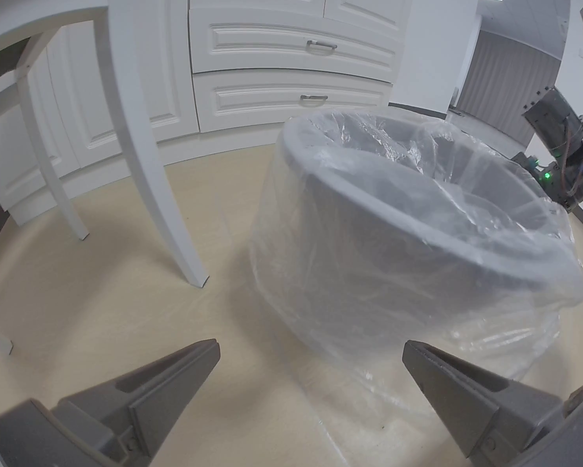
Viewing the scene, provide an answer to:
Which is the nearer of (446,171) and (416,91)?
(446,171)

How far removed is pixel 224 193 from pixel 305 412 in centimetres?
47.0

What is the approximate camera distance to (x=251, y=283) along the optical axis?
31.6cm

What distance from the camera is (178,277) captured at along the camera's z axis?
0.317 meters

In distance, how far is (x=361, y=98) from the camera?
0.721 m

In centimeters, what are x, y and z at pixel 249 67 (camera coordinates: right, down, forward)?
(-13.2, -48.8, 50.1)

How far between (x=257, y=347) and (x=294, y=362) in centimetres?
5.3

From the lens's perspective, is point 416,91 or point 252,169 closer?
point 252,169

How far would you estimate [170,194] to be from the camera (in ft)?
0.676

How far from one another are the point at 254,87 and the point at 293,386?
73.9cm

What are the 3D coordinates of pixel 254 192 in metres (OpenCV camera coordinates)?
(-0.092, -0.100, 0.498)

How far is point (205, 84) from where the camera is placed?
493 mm

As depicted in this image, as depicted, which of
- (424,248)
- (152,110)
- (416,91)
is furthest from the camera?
(416,91)

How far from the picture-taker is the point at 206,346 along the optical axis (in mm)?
84

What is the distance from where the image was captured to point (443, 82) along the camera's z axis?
4.608 feet

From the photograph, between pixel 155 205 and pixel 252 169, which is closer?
pixel 155 205

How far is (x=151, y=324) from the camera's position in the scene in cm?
25.4

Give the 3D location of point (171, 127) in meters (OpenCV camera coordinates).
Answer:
(-0.366, -0.321, 0.532)

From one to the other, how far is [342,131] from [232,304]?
26.8 centimetres

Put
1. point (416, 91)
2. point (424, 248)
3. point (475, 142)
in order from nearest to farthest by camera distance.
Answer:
point (424, 248) → point (475, 142) → point (416, 91)

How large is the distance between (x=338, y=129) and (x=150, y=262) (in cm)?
37.5

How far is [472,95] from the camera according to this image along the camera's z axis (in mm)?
3363

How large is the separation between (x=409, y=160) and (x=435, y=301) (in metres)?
0.180
